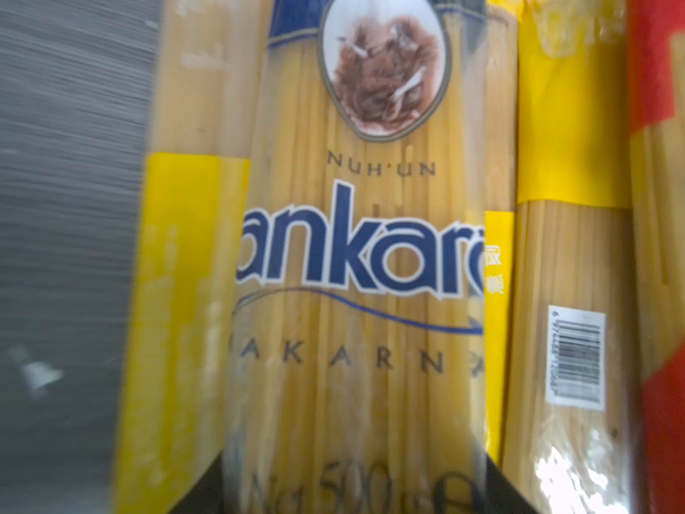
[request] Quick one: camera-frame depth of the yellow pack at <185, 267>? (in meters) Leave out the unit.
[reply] 0.116
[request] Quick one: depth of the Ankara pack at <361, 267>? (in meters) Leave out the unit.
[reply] 0.064
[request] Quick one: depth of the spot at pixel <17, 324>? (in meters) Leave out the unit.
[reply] 0.108
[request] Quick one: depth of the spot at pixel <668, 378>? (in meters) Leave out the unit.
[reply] 0.099
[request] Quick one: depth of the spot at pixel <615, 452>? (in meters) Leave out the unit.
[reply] 0.109
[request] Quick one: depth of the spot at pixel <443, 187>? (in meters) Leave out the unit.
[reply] 0.065
